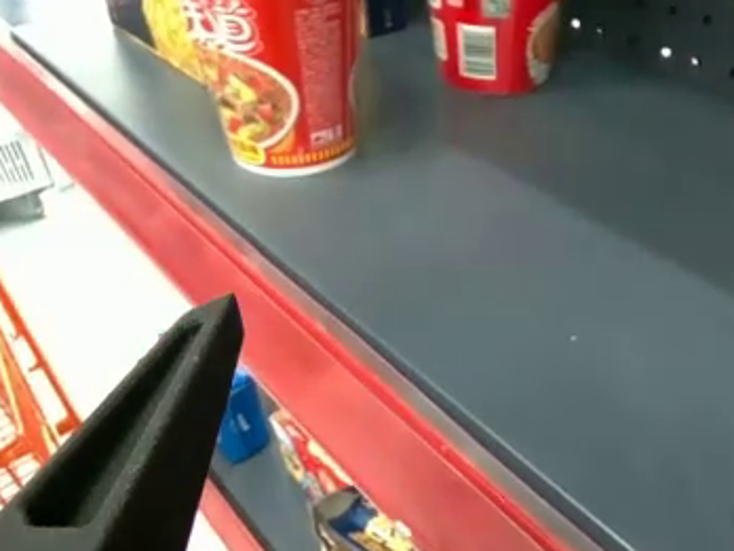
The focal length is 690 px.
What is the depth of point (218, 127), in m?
0.400
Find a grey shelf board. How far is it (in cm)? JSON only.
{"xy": [557, 239], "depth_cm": 32.2}
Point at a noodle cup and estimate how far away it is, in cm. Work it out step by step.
Location: (273, 13)
Edge pixels: (201, 68), (353, 68)
Apparent size = 353 − 201 = 152 px
True size ≈ 7.2 cm
Distance = focal length × true size / apparent size = 690 × 7.2 / 152 = 32.7 cm
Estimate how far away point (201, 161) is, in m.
0.371
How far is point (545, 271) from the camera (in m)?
0.306
